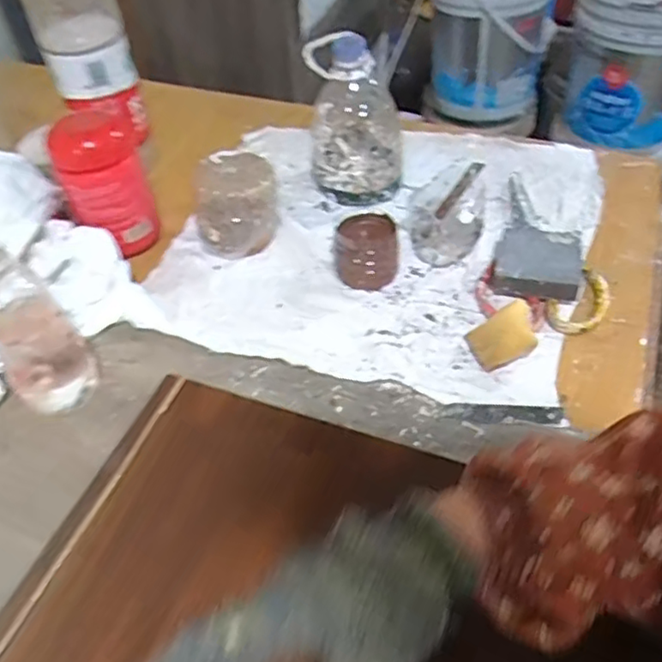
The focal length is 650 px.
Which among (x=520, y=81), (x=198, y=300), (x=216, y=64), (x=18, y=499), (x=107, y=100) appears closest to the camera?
(x=18, y=499)

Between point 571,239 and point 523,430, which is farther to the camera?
point 571,239

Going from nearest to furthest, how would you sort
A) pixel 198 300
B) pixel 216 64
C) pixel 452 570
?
1. pixel 452 570
2. pixel 198 300
3. pixel 216 64

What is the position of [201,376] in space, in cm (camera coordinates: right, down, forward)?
(-11.3, 3.9, 56.6)

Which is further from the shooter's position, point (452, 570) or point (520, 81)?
point (520, 81)

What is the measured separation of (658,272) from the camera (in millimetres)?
650

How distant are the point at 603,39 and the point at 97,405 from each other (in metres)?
1.531

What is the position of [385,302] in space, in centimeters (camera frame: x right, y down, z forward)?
(5.3, -2.8, 62.6)

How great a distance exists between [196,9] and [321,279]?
42.52 inches

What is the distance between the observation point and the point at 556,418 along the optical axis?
1.679ft

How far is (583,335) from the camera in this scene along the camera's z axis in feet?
1.887

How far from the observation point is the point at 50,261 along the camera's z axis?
0.631m

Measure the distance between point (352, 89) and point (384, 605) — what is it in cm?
56.5

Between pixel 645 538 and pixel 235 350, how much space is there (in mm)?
369

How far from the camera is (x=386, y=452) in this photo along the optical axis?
488mm

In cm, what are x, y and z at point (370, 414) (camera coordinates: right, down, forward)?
(3.2, 6.9, 53.4)

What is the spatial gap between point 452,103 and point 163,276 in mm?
1392

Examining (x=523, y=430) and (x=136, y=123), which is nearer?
(x=523, y=430)

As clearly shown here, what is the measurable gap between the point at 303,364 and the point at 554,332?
8.92 inches

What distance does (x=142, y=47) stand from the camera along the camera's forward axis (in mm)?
1591

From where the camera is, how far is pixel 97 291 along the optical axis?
0.622m

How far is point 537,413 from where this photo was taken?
0.519 m

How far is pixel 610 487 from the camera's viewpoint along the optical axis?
314mm
